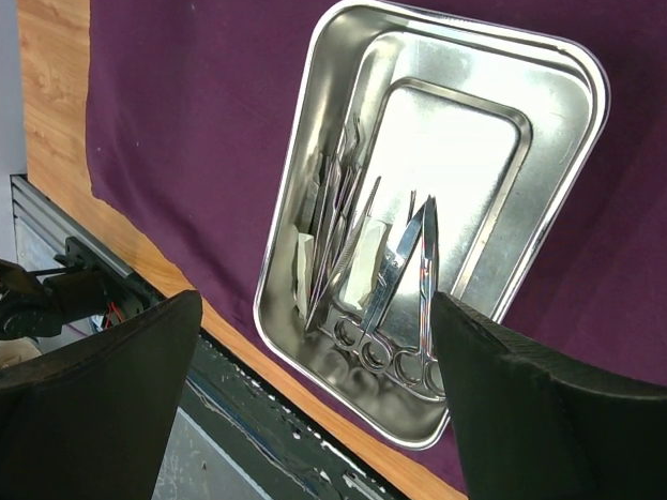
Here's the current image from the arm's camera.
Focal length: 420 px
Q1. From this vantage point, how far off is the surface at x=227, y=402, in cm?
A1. 44.8 cm.

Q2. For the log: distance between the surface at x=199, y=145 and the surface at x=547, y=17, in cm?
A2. About 28.9 cm.

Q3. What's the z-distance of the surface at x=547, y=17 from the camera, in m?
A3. Depth: 0.207 m.

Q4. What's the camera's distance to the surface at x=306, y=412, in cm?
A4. Somewhere near 37.9 cm.

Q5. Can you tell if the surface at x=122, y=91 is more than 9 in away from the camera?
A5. Yes.

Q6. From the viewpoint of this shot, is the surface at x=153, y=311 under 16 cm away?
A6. Yes.

